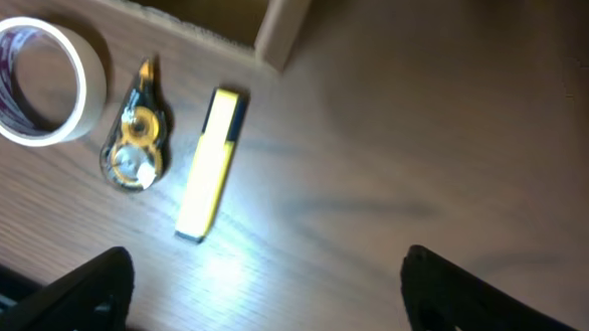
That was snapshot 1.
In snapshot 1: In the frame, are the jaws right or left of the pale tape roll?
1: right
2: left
1

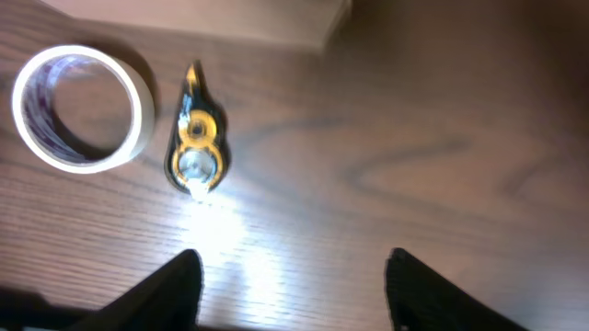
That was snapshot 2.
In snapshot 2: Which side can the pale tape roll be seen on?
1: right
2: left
2

